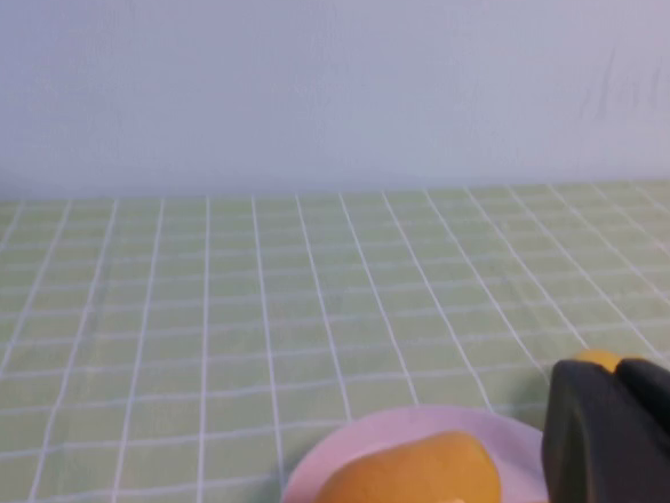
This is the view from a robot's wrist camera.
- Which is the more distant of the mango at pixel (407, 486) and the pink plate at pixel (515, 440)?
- the pink plate
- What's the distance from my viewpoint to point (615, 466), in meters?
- approx. 0.077 m
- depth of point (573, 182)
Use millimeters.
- approx. 792 mm
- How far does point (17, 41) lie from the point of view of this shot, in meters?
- approx. 0.647 m
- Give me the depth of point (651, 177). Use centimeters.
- approx. 81.3 cm
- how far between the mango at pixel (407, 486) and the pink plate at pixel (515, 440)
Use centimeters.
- approx. 11.7 cm
